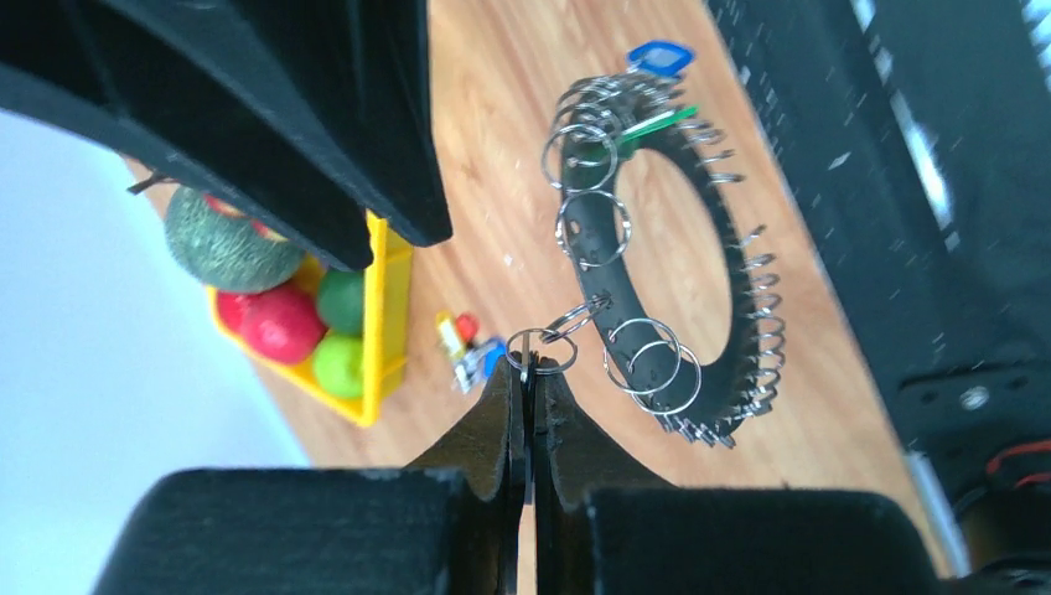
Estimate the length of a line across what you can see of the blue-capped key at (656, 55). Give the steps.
True size ≈ 3.2 cm
Edges: (635, 49), (686, 65)
Size in the image = √((686 - 635)² + (65 - 49)²) = 53 px
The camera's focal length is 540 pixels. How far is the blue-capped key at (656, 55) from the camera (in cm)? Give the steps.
Depth = focal length · true size / size in the image = 540 · 3.2 / 53 = 32.6 cm
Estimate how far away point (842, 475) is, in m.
0.367
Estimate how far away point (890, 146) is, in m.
0.280
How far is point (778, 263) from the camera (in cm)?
33.4
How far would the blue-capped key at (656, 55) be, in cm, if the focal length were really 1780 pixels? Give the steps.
Depth = focal length · true size / size in the image = 1780 · 3.2 / 53 = 107.5 cm
